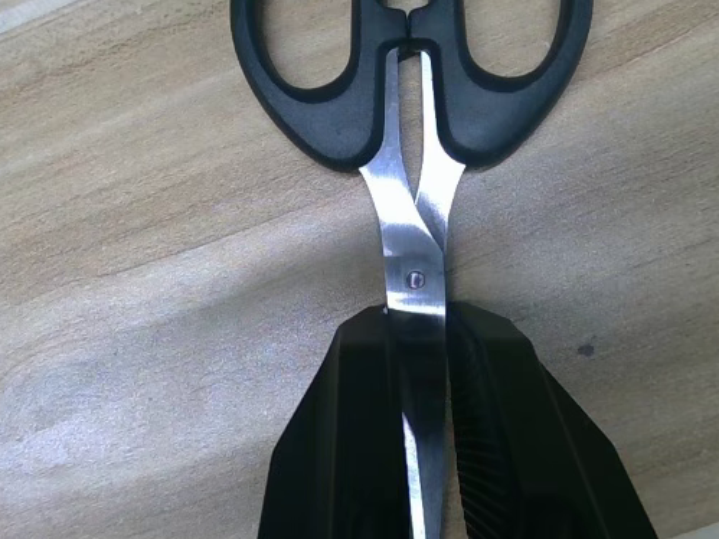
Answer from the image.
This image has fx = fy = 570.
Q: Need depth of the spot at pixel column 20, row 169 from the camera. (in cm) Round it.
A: Around 12 cm.
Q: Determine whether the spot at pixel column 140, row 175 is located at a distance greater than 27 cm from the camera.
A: nope
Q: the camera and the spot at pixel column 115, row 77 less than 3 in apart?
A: nope
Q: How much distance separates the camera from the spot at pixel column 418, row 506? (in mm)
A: Roughly 98 mm.
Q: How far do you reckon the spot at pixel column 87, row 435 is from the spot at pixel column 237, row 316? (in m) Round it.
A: roughly 0.04 m
